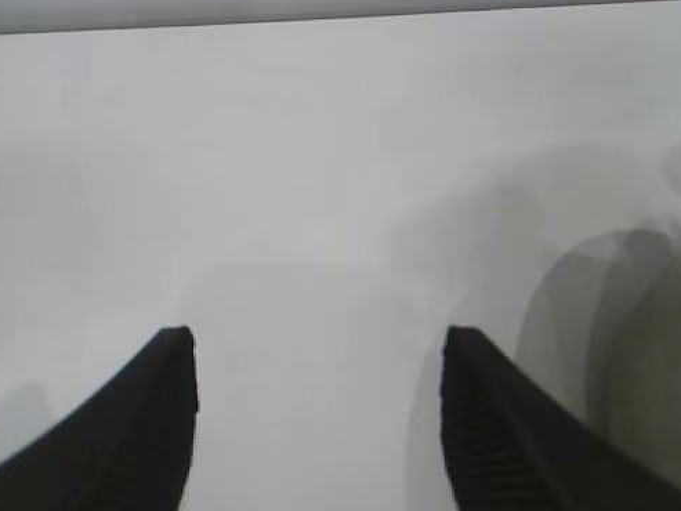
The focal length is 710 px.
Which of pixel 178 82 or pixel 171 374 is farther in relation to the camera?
pixel 178 82

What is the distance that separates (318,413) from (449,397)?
6.26 inches

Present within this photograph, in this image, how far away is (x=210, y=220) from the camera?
282 millimetres

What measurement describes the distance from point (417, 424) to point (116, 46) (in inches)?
7.79

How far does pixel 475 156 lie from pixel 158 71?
0.533 ft

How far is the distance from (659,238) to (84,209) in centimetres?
29.3

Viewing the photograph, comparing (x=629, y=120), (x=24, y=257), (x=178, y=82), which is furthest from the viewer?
(x=629, y=120)

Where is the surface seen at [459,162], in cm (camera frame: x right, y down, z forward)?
(5.9, -4.7, 35.6)

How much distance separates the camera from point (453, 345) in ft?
0.382

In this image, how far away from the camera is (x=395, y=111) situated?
34.9 cm

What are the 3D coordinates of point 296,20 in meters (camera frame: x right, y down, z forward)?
(-0.022, -0.118, 0.353)

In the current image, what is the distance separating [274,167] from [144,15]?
88mm

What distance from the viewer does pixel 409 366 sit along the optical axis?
29.8cm

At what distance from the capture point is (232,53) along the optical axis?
317 mm

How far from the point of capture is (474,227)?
0.344m

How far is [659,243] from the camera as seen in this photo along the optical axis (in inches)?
15.15

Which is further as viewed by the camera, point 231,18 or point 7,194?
point 231,18

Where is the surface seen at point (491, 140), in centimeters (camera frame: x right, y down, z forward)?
(7.8, -6.0, 37.2)

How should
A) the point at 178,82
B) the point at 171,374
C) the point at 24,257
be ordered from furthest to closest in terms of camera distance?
the point at 178,82 → the point at 24,257 → the point at 171,374

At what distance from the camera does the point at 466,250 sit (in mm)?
336

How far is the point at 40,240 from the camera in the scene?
0.815ft

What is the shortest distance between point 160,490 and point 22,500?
31 mm
